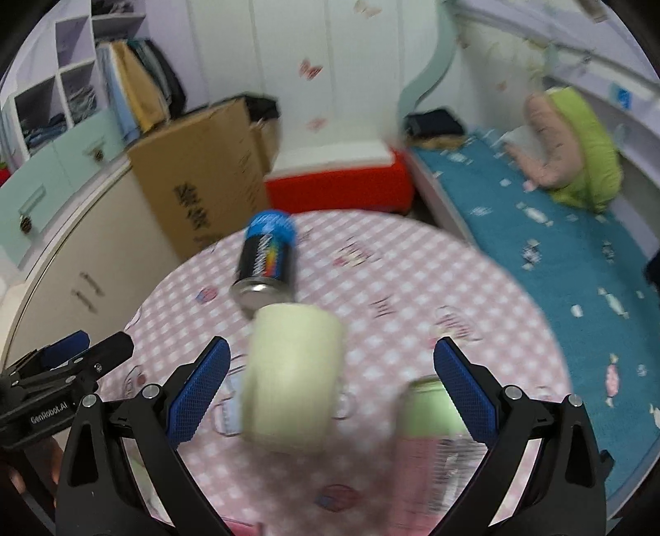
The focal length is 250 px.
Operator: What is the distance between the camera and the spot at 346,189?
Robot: ~125.7 centimeters
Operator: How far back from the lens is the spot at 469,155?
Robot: ~111.6 centimeters
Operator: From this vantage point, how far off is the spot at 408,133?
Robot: ~119.7 centimeters
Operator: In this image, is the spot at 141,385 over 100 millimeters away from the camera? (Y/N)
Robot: Y
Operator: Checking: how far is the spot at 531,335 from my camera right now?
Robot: ~20.7 centimeters
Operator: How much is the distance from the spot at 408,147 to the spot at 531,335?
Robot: ~127.8 centimeters
